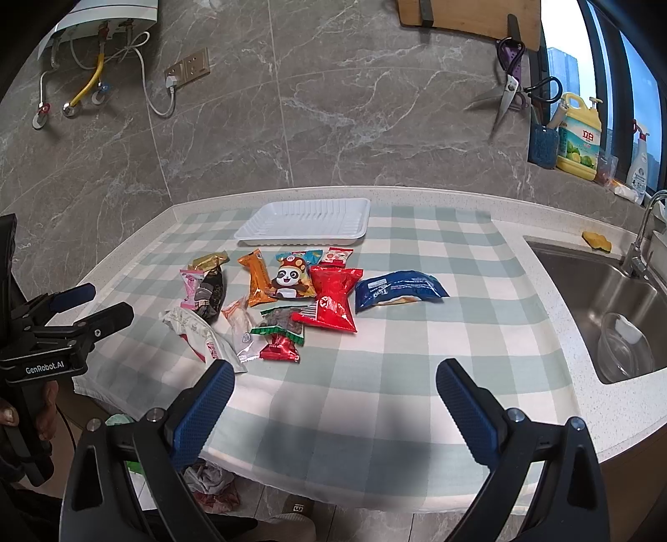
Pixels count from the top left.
What depth would a depth sensor at the camera report for pixel 294,257 in m?
about 0.369 m
What depth would a depth sensor at the camera report for pixel 338,207 in m?
about 0.592 m
Need depth of pixel 277,349 from the camera. In m, please.
about 0.274 m
Distance between pixel 294,257 and pixel 435,425 please
In m, please.
about 0.286 m
What depth does the camera see pixel 302,397 at in m?
about 0.246 m
